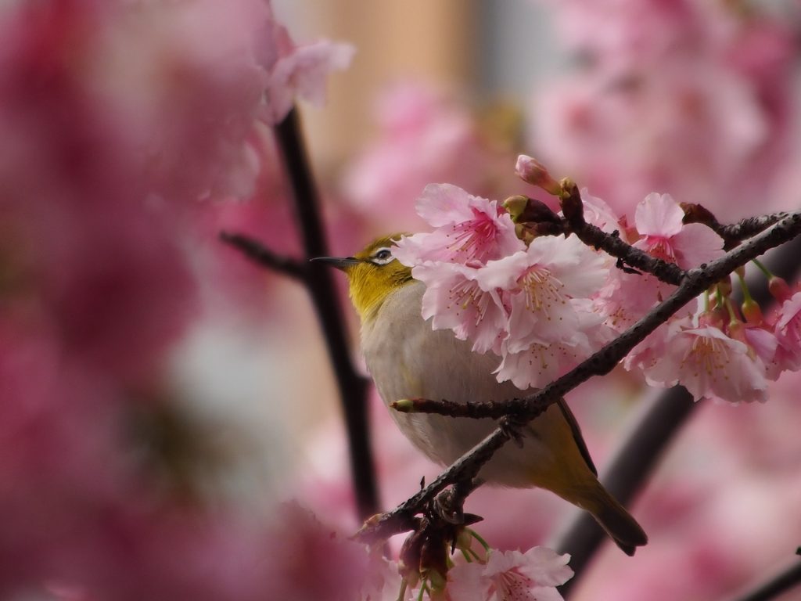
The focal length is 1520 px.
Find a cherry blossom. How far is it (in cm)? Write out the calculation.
Position in the image: (458, 228)
Edges: (399, 241), (512, 228)
Apparent size = √((512 - 399)² + (241 - 228)²) = 114 px
True size ≈ 2.5 cm
Depth = focal length · true size / apparent size = 1520 · 2.5 / 114 = 33.3 cm
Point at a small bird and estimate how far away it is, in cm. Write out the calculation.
Position in the image: (467, 380)
Edges: (321, 258), (633, 552)
Apparent size = √((633 - 321)² + (552 - 258)²) = 429 px
True size ≈ 11.8 cm
Depth = focal length · true size / apparent size = 1520 · 11.8 / 429 = 41.8 cm
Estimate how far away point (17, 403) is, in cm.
26.2
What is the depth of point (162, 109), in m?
0.255
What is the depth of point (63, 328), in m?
0.258
